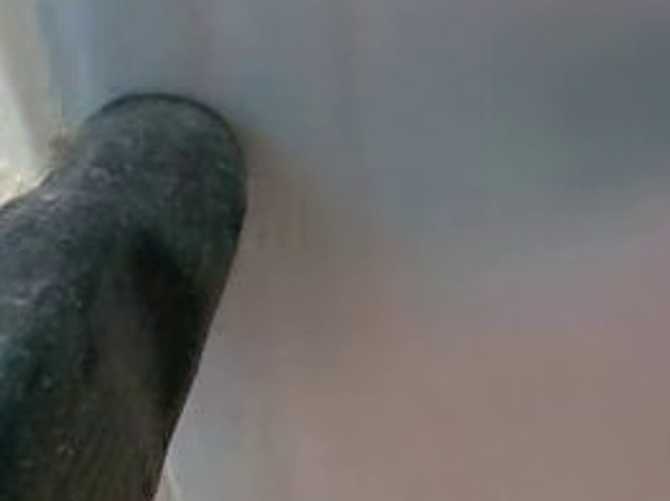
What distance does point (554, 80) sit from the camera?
9.8cm

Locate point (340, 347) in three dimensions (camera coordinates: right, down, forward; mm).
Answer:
(1, 11, 123)

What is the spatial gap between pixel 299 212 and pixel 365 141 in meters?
0.012

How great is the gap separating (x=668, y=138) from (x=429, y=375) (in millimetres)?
42

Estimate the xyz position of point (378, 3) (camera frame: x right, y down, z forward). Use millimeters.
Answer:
(4, -24, 96)

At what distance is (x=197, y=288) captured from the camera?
8.4 centimetres

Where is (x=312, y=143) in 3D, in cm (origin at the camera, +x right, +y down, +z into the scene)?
(-0.2, -1.1, 10.6)

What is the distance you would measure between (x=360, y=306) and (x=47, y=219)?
1.98 inches

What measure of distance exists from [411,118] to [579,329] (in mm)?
33

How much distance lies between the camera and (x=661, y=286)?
11.1 cm

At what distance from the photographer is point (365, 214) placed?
0.110 meters

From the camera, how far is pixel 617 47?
3.74 inches

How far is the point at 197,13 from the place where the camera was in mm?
100

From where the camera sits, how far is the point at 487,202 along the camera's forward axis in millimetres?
107

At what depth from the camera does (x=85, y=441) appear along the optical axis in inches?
2.69

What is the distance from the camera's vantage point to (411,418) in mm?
129
